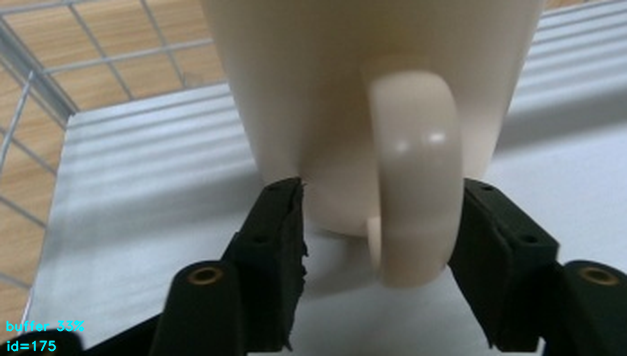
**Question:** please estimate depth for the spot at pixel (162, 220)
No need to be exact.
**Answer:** approximately 0.14 metres

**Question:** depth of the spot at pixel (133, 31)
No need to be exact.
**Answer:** approximately 0.24 metres

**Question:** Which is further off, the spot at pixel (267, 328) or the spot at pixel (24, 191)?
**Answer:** the spot at pixel (24, 191)

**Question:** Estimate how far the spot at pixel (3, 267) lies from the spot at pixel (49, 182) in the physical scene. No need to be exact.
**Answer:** approximately 0.04 metres

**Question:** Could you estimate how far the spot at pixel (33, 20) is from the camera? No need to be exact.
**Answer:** approximately 0.26 metres

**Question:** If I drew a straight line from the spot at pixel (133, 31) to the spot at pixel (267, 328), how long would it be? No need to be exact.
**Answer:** approximately 0.23 metres

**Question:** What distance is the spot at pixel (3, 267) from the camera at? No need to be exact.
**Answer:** approximately 0.16 metres

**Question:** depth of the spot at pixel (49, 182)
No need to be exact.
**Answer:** approximately 0.18 metres

